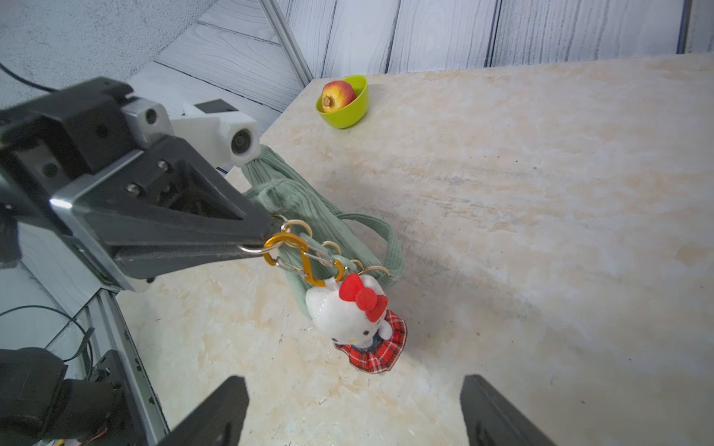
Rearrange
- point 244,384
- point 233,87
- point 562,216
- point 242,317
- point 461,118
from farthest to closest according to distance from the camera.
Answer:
point 233,87, point 461,118, point 242,317, point 562,216, point 244,384

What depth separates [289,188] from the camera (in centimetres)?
15.8

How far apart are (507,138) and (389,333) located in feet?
0.978

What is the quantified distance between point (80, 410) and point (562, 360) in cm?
51.5

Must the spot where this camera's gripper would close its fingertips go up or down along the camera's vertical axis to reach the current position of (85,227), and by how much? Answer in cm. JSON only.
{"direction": "up", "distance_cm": 5.4}

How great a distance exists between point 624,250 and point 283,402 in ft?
1.171

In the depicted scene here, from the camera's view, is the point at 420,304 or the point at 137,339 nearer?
the point at 420,304

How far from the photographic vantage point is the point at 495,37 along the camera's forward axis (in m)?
0.405

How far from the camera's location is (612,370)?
18.9cm

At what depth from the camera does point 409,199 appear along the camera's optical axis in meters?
0.343

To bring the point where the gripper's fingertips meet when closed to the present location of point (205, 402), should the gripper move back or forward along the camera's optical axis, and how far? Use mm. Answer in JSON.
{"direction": "back", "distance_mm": 18}

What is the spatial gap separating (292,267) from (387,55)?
1.778 ft

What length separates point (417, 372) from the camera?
23.6 centimetres

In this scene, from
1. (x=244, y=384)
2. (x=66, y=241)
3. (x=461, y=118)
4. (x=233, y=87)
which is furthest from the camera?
(x=233, y=87)

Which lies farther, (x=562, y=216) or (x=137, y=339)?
(x=137, y=339)

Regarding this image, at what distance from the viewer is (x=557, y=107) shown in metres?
0.328

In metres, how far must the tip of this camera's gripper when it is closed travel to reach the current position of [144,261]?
0.121

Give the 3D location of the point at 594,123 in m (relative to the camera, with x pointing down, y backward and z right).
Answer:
(-0.124, -0.297, 0.286)

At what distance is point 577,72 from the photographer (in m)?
0.345

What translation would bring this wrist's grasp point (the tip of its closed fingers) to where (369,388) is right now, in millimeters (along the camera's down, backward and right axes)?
(89, -150, 15)

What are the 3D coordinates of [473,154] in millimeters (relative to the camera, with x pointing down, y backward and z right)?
(-103, -340, 164)

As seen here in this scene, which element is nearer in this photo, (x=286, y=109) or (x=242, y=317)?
(x=242, y=317)

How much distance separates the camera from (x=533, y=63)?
403 millimetres

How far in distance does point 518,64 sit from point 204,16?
23.93 inches

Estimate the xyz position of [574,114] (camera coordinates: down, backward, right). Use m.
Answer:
(-0.142, -0.314, 0.277)

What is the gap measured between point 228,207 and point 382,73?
1.818 feet

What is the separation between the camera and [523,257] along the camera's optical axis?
25.2 centimetres
